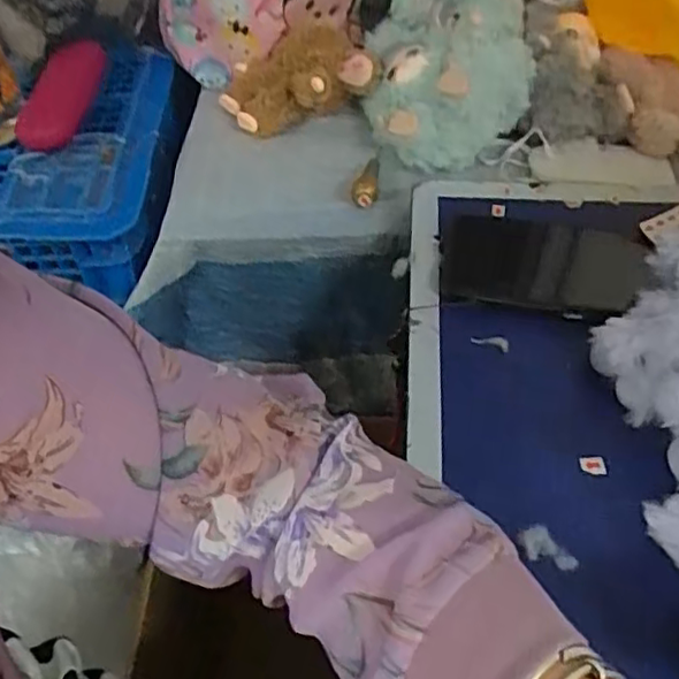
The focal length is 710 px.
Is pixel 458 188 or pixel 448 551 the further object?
pixel 458 188

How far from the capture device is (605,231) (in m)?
0.503

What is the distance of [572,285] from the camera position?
53.2cm

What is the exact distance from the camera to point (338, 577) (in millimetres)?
291

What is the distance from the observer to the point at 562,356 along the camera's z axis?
1.408ft

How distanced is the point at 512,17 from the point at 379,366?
1.025 ft

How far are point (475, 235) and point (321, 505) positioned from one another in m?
0.286

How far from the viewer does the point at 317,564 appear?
0.296 metres

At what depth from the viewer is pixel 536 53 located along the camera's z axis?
1.825 ft

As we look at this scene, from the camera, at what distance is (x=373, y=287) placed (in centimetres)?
57.4

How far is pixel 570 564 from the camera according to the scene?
34.7 centimetres

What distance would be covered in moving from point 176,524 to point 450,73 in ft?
1.332

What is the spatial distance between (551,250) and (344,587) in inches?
12.49

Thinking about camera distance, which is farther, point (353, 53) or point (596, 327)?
point (353, 53)

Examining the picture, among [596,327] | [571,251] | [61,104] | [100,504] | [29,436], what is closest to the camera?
[29,436]

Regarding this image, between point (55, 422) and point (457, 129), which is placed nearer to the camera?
point (55, 422)

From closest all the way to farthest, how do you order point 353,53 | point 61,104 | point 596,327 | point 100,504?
point 100,504 → point 596,327 → point 353,53 → point 61,104

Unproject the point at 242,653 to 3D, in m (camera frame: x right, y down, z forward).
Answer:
(-0.085, 0.275, 0.620)

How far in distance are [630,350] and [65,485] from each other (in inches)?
11.95

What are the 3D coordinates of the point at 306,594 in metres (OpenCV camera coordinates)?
(-0.014, 0.107, 0.296)

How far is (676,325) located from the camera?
38.9cm

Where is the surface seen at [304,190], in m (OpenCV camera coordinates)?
(-0.028, -0.119, 0.564)

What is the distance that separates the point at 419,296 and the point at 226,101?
10.81 inches
